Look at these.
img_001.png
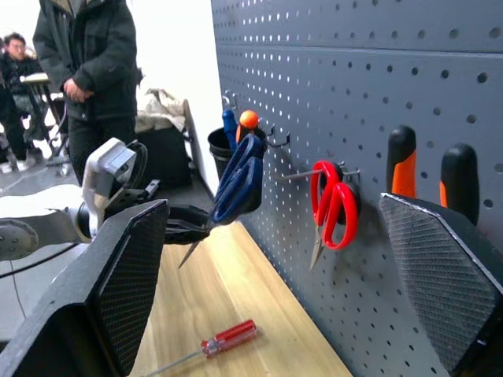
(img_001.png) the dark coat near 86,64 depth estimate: 124.5 cm.
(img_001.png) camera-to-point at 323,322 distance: 45.2 cm.
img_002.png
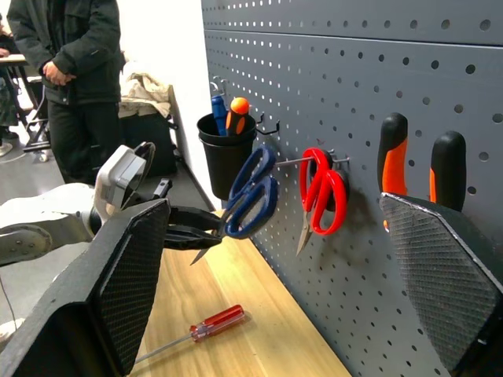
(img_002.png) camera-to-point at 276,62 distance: 37.8 cm.
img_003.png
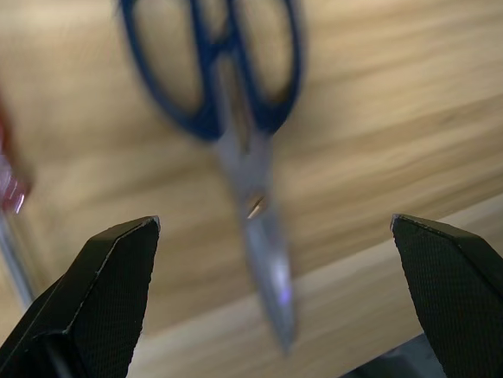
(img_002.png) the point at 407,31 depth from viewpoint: 20.7 cm.
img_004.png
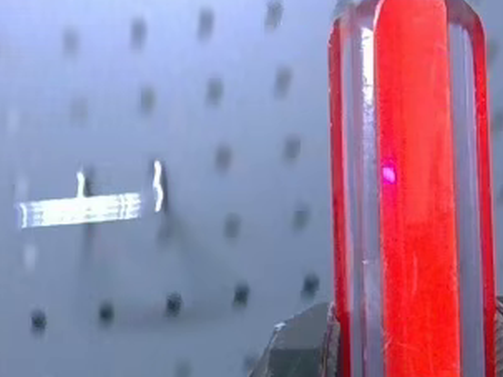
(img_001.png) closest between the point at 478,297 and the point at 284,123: The point at 478,297.
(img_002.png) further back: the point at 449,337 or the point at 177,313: The point at 177,313.
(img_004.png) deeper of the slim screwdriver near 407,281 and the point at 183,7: The point at 183,7.
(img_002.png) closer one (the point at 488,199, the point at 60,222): The point at 488,199.
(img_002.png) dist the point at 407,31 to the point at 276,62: 19.2 cm.
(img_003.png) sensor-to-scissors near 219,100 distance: 15.3 cm.
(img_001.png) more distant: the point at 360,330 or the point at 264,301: The point at 264,301.
